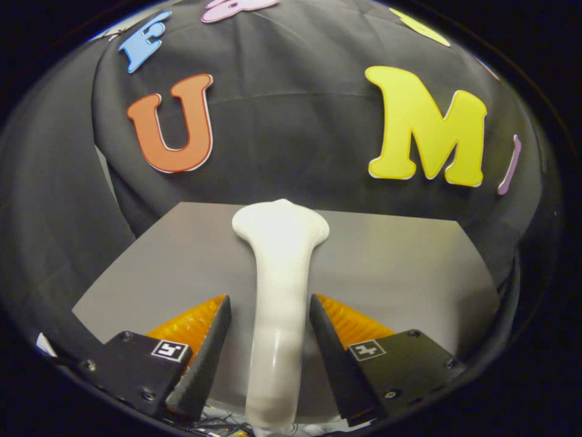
If I'm looking through this camera, how far away is the grey tabletop located at column 395, row 273?
16.0 centimeters
From where the camera sits, does pixel column 377, row 226 lie nearer than pixel column 110, row 184? (Y/N)
Y
How far away does pixel column 194, row 238 sit from the point where this was shot?
21.7 centimeters
I'd like to know which is nearer the camera: the black cloth wall located at column 292, row 121 or pixel column 344, row 189.
the black cloth wall located at column 292, row 121
At what distance from the camera does pixel column 140, row 295 appear?
13.0 centimeters
